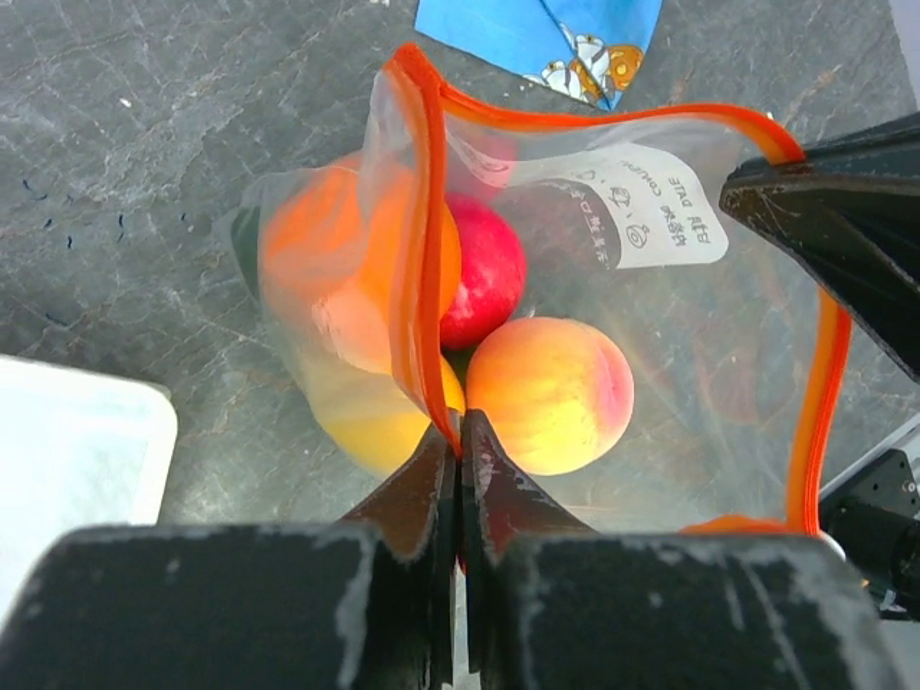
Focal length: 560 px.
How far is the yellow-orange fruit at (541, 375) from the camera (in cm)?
24.7
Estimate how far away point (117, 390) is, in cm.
23.8
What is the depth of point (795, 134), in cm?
47.8
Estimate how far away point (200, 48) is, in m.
0.319
